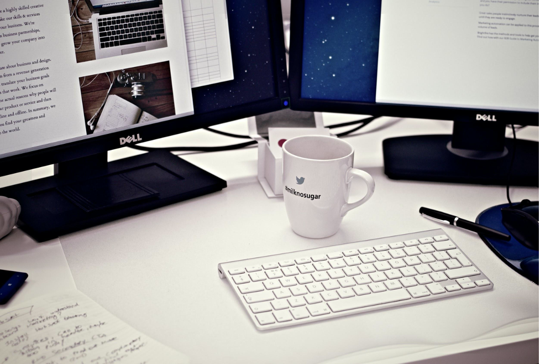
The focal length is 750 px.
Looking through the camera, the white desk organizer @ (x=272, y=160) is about 100 centimeters away.
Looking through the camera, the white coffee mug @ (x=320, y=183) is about 86 centimeters away.
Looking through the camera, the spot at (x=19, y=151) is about 87 centimeters away.
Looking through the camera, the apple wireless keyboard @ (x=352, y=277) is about 82 centimeters away.
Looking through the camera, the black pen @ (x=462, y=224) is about 92 centimeters away.
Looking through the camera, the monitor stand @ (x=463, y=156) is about 108 centimeters away.
